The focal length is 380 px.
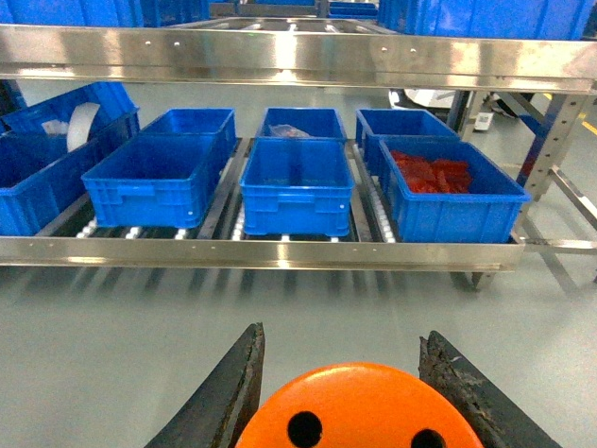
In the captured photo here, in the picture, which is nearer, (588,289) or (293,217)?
(293,217)

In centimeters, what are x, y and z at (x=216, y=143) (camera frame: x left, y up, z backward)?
(31.3, 30.9, -145.6)

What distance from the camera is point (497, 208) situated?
3.540 ft

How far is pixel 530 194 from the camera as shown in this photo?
3.775ft

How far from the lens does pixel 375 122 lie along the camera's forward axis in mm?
1865

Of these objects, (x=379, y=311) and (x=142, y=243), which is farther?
(x=379, y=311)

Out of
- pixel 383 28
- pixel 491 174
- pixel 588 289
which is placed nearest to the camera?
pixel 383 28

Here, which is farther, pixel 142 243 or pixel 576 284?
pixel 576 284

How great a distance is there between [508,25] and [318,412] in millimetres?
930

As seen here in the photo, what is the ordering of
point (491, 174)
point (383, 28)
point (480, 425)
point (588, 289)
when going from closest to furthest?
point (480, 425), point (383, 28), point (491, 174), point (588, 289)

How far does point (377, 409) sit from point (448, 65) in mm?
865

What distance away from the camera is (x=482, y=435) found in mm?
60

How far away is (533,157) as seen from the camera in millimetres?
1109

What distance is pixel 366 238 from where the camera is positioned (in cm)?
113.0

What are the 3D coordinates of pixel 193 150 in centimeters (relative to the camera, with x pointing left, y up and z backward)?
(41.5, 28.9, -150.0)

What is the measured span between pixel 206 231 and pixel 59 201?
1.691ft

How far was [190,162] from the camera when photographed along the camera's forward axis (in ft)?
4.996

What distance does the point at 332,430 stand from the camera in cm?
6.3

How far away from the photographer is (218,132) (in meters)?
1.511

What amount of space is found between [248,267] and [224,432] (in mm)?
1104

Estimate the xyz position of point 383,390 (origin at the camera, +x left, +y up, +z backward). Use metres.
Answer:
(-0.015, -0.030, -0.066)

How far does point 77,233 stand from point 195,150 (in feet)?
1.732

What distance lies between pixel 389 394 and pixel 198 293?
4.753 feet
